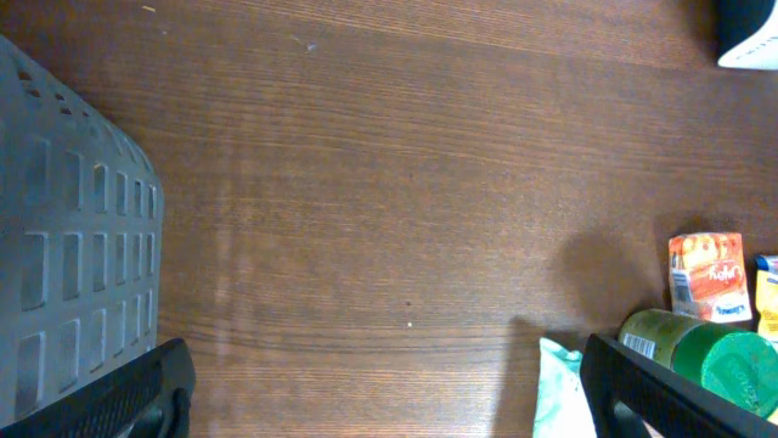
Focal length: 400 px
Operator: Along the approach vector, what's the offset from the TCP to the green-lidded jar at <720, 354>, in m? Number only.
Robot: 0.13
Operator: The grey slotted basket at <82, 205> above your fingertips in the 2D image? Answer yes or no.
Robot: Yes
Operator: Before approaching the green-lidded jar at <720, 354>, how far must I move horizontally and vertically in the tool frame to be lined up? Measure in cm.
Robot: 23 to the right; 13 down
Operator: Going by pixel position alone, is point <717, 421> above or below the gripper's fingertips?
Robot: Below
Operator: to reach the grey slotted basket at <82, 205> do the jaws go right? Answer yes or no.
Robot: No
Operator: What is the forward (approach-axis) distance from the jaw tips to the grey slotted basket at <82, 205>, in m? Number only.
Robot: 0.10
